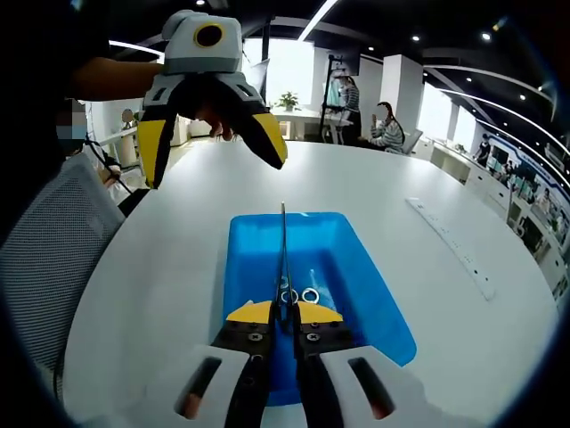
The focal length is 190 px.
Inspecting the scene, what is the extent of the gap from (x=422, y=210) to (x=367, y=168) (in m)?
0.23

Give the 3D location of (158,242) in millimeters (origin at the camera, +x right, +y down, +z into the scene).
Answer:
(-175, 33, 216)

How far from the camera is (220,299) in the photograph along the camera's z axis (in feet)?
0.54

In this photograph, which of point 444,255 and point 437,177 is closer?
point 444,255

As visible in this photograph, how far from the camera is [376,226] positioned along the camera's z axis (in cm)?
28.0

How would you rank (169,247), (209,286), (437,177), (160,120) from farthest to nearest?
(437,177) → (169,247) → (209,286) → (160,120)

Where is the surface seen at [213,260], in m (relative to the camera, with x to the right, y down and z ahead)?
(-0.085, 0.049, 0.204)

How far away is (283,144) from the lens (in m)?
0.13

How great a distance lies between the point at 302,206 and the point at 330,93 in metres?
1.79

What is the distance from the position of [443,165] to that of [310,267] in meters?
3.39

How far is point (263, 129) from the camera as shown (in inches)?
4.82

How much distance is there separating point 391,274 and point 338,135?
231.9 centimetres

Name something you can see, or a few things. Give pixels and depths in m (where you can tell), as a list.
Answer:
- tweezers (283, 245)
- container (347, 267): 0.180 m
- washers (310, 295): 0.173 m

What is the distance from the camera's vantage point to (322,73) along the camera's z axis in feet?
10.32

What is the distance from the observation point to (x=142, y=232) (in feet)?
0.74

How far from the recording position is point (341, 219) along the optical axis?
200 mm

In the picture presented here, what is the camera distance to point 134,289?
0.15 meters

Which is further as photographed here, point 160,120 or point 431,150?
point 431,150
